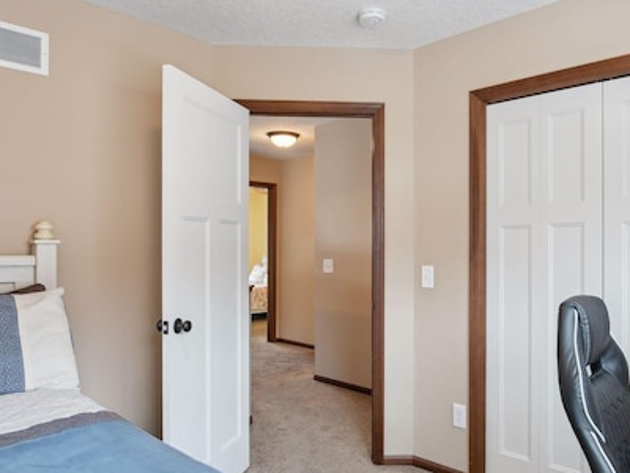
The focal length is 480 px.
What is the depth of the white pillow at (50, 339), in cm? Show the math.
Edges: (40, 292), (52, 389)
Actual size: about 36.8 cm
Size in pixels = sqrt((52 - 40)^2 + (389 - 292)^2) = 98 px
Depth = focal length * actual size / size in pixels = 480 * 36.8 / 98 = 180.2 cm
